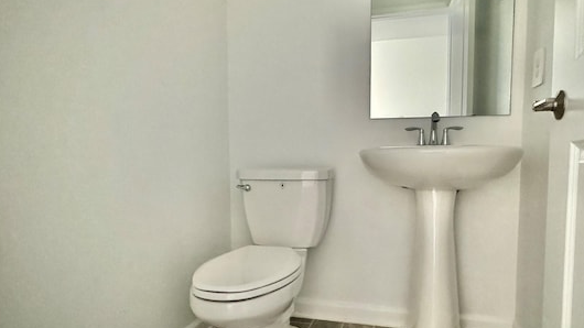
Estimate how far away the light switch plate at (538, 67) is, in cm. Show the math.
Opposite edges: (539, 48), (537, 87)
Real size ≈ 14.7 cm
Size in the image = sqrt((539 - 537)^2 + (87 - 48)^2) = 39 px
Focal length ≈ 290 px
Depth = focal length * real size / size in the image = 290 * 14.7 / 39 = 109.3 cm
